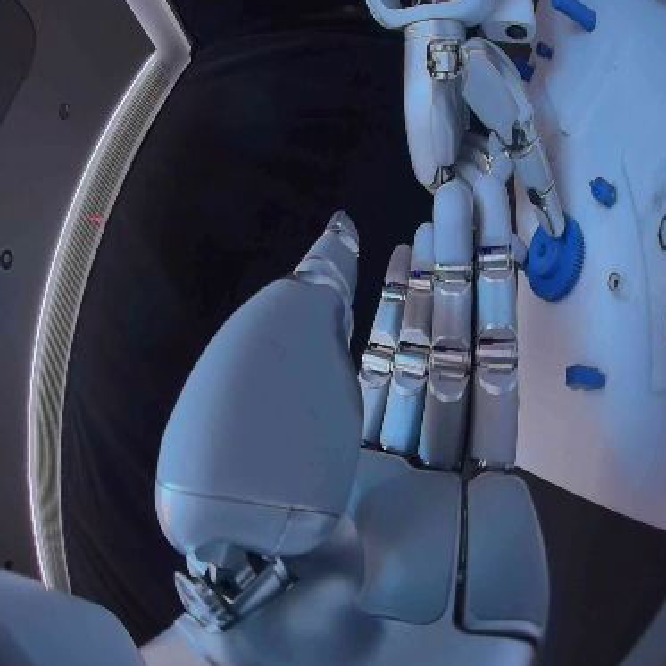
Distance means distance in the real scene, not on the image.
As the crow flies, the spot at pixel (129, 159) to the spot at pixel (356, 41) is 112 cm.
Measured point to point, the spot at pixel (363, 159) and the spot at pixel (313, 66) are 45 cm apart.
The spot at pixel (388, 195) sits 60 cm from the camera.
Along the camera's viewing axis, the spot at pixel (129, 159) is 79 cm out.
